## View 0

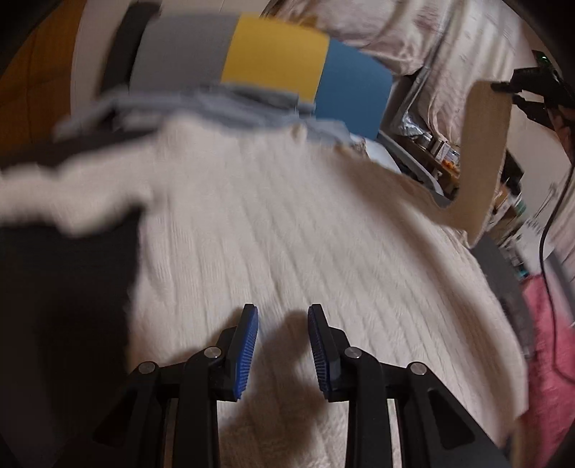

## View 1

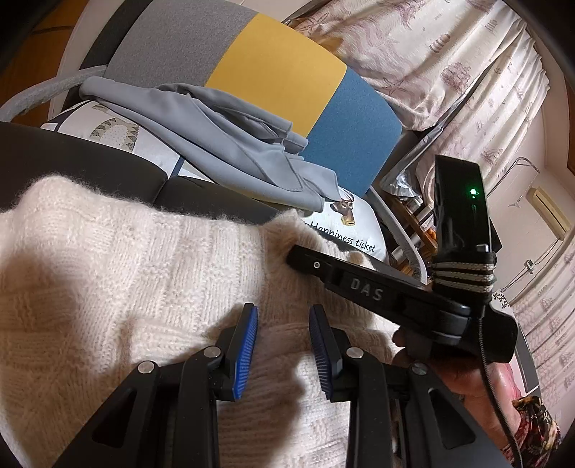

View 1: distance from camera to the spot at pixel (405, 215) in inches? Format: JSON {"result_in": 43.6}
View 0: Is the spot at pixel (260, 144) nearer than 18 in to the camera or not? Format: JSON {"result": true}
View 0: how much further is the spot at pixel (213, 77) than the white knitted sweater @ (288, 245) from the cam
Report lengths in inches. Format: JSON {"result_in": 17.0}
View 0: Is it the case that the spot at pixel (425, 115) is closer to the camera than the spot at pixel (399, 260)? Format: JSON {"result": false}
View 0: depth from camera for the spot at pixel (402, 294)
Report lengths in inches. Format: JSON {"result_in": 6.5}
